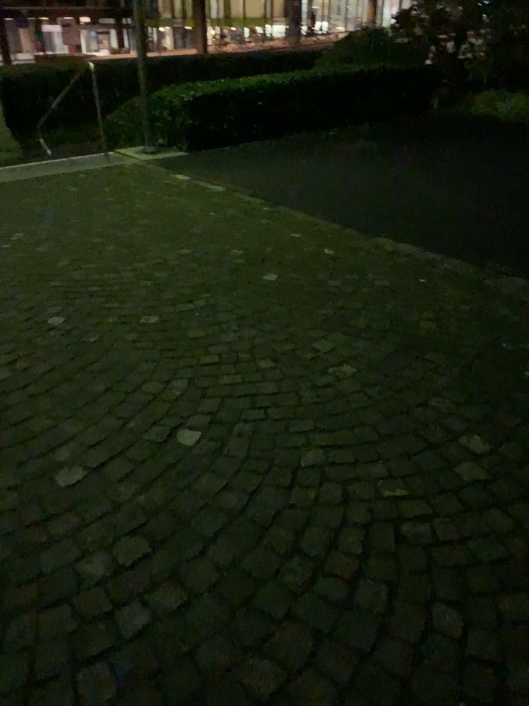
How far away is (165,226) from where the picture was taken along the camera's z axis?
4.34 metres

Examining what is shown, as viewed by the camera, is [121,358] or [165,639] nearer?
[165,639]

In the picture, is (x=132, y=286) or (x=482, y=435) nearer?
(x=482, y=435)

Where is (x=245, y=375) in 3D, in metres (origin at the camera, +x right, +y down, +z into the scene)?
(-0.08, 0.13, 2.47)

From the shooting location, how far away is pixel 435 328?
282cm

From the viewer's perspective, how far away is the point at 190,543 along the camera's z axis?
5.52 ft

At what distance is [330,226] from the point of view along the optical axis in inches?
167

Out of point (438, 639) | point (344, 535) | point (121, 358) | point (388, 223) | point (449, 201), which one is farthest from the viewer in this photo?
point (449, 201)

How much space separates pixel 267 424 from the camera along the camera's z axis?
2158mm

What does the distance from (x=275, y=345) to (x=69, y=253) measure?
186 cm

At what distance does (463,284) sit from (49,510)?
2.48 metres

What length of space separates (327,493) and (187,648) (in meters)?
0.64

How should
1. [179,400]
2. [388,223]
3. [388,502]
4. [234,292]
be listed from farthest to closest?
[388,223], [234,292], [179,400], [388,502]

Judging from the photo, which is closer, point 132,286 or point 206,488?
point 206,488

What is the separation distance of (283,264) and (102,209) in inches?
78.2

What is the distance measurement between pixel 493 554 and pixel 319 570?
0.48 metres

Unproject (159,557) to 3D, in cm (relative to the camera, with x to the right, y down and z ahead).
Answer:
(-29, 59, 164)

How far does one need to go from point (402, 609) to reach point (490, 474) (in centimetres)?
62

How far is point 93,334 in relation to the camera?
284cm

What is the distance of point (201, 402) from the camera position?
2299mm

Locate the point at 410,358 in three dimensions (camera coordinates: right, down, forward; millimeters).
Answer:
(643, 58, 2566)

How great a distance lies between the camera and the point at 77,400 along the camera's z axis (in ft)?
7.68

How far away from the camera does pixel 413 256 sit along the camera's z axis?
3.69 m
